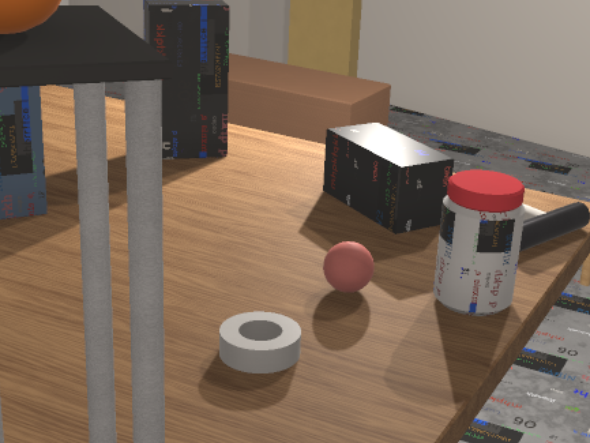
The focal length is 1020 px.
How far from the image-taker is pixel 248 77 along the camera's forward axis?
2.462m

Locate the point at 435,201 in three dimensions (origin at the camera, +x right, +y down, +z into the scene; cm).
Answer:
(13.7, -2.0, 99.1)

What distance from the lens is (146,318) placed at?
0.470m

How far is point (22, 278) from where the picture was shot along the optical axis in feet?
2.817

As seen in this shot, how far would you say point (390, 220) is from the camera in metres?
0.982

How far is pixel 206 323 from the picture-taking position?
798mm

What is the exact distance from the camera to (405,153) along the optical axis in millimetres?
992

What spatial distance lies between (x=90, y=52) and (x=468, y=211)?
429 millimetres

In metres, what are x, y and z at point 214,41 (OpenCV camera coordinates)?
(-0.085, -0.193, 1.113)

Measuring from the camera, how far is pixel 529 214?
984 millimetres

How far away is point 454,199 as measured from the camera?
31.57 inches

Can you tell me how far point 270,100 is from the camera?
94.58 inches

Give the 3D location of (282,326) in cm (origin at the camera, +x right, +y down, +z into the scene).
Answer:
(-0.9, 7.8, 75.8)
